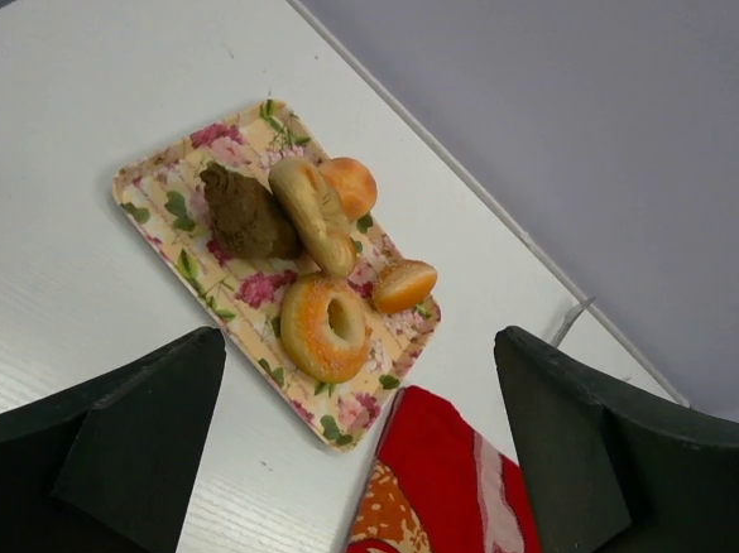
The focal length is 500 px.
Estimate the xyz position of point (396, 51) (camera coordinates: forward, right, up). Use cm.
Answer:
(62.5, 3.4, 28.6)

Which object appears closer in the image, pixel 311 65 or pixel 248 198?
pixel 248 198

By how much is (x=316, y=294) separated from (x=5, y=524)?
0.35 m

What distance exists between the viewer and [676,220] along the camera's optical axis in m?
0.67

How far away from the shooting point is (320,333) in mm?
412

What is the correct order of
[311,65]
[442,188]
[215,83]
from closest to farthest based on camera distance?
[215,83] < [311,65] < [442,188]

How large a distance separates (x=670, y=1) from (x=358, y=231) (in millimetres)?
388

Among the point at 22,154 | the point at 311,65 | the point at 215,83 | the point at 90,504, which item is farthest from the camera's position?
the point at 311,65

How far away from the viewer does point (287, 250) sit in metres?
0.41

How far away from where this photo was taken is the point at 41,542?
0.239 feet

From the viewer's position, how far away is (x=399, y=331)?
518mm

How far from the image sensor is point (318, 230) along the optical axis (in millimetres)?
376

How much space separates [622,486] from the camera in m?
0.07

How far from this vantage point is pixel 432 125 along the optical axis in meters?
0.69

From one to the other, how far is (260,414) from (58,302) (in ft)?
0.55

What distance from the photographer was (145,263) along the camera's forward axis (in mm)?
377

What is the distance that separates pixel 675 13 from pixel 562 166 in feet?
0.71

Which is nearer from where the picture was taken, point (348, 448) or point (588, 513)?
point (588, 513)

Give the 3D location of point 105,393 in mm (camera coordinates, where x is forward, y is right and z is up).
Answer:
(94, -50, -22)

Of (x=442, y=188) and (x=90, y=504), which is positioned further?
(x=442, y=188)

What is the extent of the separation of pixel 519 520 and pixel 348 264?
35.0 cm

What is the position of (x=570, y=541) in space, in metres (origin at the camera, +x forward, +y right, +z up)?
(0.094, 0.039, -0.052)

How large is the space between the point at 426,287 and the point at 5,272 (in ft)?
1.12
